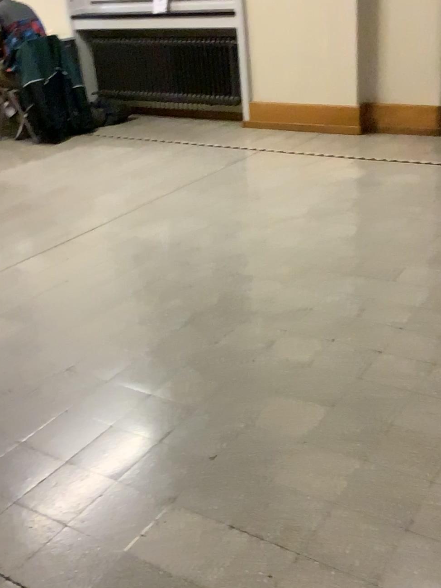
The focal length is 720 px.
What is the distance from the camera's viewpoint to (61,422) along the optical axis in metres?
2.38

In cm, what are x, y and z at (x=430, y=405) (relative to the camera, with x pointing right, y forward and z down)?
(67, 227, 36)

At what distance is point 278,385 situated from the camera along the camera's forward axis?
246cm

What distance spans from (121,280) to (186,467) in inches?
58.6

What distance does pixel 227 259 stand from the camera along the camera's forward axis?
3.55 m

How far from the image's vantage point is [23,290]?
3.44 meters

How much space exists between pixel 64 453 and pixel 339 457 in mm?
836

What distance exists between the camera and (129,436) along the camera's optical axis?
228 cm

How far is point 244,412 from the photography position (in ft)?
7.66

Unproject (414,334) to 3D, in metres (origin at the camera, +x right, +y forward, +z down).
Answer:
(0.73, 2.70, 0.15)

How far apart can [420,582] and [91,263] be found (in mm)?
2460

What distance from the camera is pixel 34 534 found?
1.92 meters

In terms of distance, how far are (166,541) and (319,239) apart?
215 centimetres

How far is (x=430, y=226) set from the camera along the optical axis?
12.2 ft

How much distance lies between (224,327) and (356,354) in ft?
1.86

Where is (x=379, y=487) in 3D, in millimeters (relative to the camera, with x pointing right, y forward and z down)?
(437, 1949, 530)

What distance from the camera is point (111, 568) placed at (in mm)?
1781
